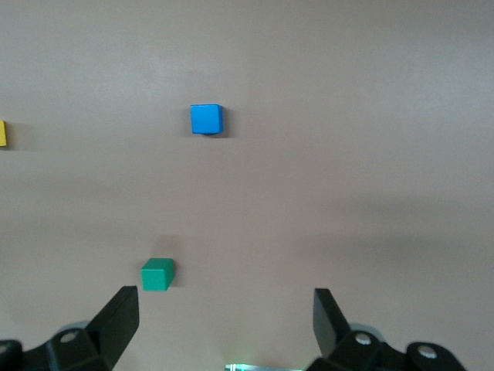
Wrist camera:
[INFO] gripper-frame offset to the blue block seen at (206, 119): 6.1 cm left; 13.5 cm up; 38.4 cm forward
